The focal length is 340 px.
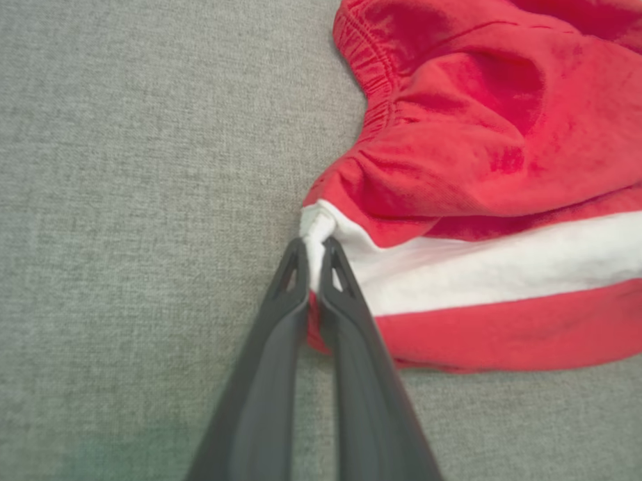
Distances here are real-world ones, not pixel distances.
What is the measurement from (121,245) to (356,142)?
0.327 ft

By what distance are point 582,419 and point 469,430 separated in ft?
0.183

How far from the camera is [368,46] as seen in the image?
0.535ft

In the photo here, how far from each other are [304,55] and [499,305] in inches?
5.60

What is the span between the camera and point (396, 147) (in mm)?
129

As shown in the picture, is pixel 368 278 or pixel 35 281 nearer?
pixel 35 281

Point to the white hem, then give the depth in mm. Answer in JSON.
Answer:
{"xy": [315, 234], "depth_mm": 110}

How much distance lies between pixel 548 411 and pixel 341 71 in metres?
0.172

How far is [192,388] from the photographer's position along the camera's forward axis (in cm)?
9.4

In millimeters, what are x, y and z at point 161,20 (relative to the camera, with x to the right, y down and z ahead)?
(-71, -98, 141)

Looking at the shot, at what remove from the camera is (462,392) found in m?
0.123

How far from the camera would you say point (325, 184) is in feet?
0.392

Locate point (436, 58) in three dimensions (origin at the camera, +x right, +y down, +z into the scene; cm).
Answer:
(5.2, -8.2, 15.0)

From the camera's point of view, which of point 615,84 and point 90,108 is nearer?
point 90,108

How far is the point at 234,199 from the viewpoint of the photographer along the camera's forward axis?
11.9 centimetres

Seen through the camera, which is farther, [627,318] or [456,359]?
[627,318]

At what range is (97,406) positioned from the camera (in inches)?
3.34

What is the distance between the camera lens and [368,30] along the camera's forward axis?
16.2 cm
